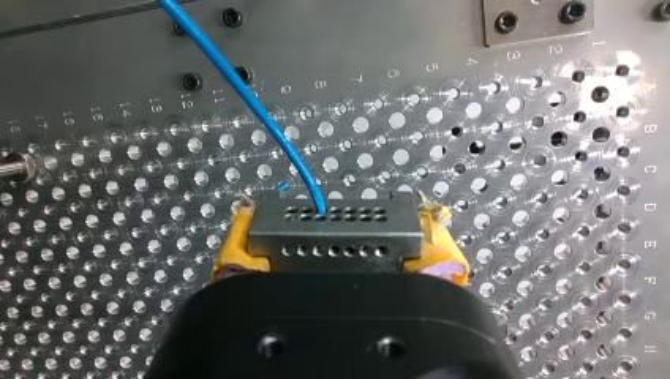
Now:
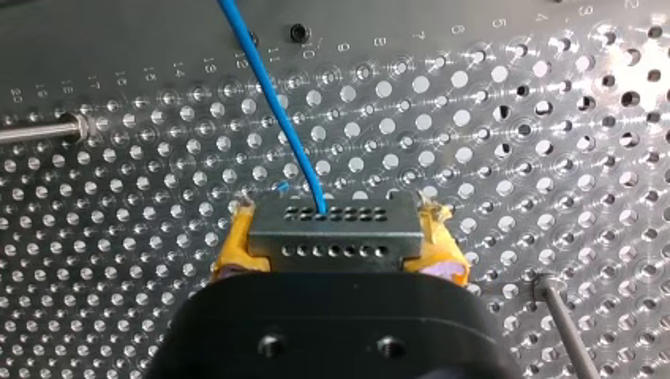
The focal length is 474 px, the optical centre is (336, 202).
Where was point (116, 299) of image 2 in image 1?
[67, 337]
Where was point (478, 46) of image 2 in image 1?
[413, 89]
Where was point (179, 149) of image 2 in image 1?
[127, 187]
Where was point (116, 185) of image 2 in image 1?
[65, 223]
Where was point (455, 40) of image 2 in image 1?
[392, 83]
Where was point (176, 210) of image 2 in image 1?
[125, 248]
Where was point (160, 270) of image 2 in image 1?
[111, 308]
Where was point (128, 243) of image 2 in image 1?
[79, 281]
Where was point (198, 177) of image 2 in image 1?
[146, 215]
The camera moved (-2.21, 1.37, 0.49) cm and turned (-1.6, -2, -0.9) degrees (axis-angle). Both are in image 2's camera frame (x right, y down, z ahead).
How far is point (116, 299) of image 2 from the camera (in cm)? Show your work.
Same point in image 1: (67, 337)
Lens distortion: small
Corrected for the turn = (67, 337) rotated by (1.6, 2, 0.9) degrees = (88, 316)
Parallax in x = 88 − 116 = -28 px
Pixels from centre = 88 − 336 = -248 px
Depth = (focal length × move right − pixels from centre × move ahead) / parallax = (474 × (-2.21) − (-248) × 0.49) / (-28) = (-1047.54 − (-121.52)) / (-28) = -926.02 / (-28) = 33.1 cm
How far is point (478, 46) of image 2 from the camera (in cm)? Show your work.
Same point in image 1: (413, 89)
Lens distortion: small
Corrected for the turn = (413, 89) rotated by (1.6, 2, 0.9) degrees = (433, 76)
Parallax in x = 433 − 478 = -45 px
Pixels from centre = 433 − 336 = 97 px
Depth = (focal length × move right − pixels from centre × move ahead) / parallax = (474 × (-2.21) − 97 × 0.49) / (-45) = (-1047.54 − 47.53) / (-45) = -1095.07 / (-45) = 24.3 cm
